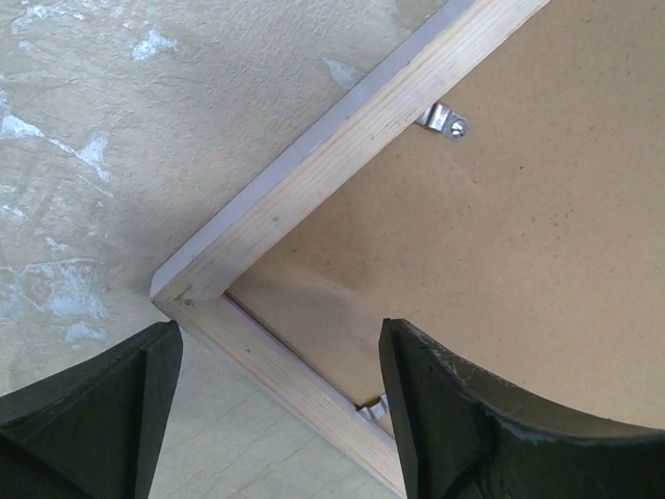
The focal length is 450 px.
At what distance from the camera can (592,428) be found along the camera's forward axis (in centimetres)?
6.4

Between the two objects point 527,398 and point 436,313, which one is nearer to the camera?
point 527,398

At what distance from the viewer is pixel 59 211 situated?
0.456 feet

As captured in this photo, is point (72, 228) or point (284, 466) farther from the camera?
point (284, 466)

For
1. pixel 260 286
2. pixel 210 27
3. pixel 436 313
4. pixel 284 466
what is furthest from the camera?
pixel 284 466

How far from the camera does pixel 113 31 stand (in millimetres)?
125

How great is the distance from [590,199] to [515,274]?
4.0 centimetres

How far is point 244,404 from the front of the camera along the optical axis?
0.19 meters

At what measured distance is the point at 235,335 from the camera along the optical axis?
150mm

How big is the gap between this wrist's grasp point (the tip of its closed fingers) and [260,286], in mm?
21

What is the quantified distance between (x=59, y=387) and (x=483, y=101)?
14.7cm

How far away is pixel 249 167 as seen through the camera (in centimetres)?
15.0

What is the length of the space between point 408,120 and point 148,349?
10.0cm

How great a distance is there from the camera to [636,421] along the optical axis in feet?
0.79

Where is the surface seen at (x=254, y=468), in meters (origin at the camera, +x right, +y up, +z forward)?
(-0.036, -0.101, 0.202)

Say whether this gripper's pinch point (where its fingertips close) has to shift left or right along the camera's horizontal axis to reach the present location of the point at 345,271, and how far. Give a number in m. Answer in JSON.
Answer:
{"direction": "right", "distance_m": 0.022}

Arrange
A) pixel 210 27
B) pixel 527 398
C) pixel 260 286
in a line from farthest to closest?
1. pixel 260 286
2. pixel 210 27
3. pixel 527 398

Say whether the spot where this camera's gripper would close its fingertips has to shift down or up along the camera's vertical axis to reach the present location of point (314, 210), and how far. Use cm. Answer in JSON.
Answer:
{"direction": "up", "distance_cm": 4.0}

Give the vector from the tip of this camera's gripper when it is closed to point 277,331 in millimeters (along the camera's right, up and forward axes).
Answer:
(-4, -4, 20)

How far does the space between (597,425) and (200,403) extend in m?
0.15

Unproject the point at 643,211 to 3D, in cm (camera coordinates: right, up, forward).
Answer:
(12.6, 1.5, 18.9)

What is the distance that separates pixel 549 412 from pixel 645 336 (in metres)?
0.18

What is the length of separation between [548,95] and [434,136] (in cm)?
4.3

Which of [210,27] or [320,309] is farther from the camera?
[320,309]

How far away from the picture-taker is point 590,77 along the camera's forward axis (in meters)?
0.16

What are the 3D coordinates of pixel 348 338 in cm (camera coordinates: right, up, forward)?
(0.6, -3.5, 17.7)

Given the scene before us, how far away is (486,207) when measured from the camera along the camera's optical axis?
171 mm
